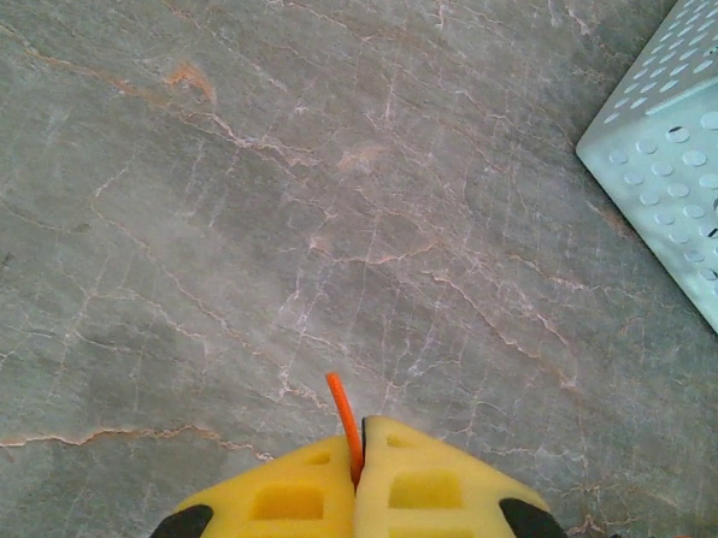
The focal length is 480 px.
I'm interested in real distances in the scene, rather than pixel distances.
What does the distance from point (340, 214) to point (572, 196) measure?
14.4cm

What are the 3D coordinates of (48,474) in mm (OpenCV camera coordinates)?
(-97, 64, 145)

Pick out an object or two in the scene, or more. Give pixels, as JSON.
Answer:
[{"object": "orange cable", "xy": [343, 413]}]

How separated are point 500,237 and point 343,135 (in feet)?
0.308

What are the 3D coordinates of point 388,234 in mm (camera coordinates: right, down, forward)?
(13, -16, 211)

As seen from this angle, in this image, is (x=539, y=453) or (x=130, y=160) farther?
(x=539, y=453)

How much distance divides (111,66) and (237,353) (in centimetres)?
11.6

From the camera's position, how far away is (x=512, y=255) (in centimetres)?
24.0

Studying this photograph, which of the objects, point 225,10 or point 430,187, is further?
point 430,187

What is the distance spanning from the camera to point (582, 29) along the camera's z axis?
295 millimetres

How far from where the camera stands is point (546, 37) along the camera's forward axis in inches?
10.98

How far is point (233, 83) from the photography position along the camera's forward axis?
0.629 ft

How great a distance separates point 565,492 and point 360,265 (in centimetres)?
15.2

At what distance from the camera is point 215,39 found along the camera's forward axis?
0.191 metres

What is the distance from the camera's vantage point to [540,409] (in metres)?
0.233

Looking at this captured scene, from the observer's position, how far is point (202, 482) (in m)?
0.163

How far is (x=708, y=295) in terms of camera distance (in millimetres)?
278

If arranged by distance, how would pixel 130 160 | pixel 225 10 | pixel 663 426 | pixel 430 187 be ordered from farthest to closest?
pixel 663 426
pixel 430 187
pixel 225 10
pixel 130 160
